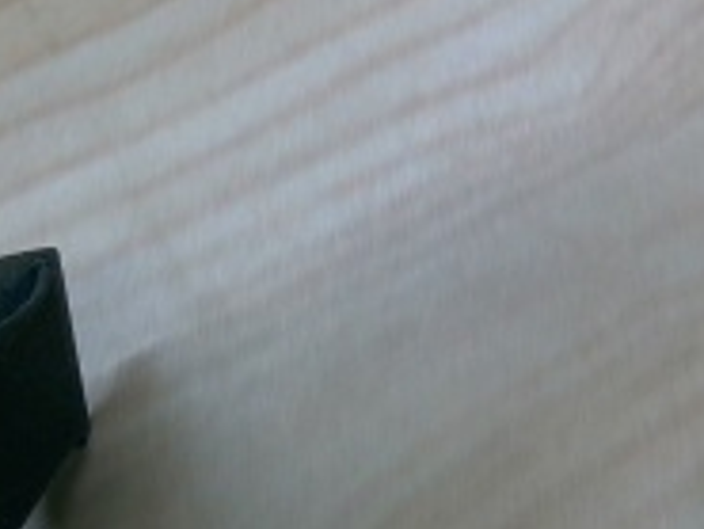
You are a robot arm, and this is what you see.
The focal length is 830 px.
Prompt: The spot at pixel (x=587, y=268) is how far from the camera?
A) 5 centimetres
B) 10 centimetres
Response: B

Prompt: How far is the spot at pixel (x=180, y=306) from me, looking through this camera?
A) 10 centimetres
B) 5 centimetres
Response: A

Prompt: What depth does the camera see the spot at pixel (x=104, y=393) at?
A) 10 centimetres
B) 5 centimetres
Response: A

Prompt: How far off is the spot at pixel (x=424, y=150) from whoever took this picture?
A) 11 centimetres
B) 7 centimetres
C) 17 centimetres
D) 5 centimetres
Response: A

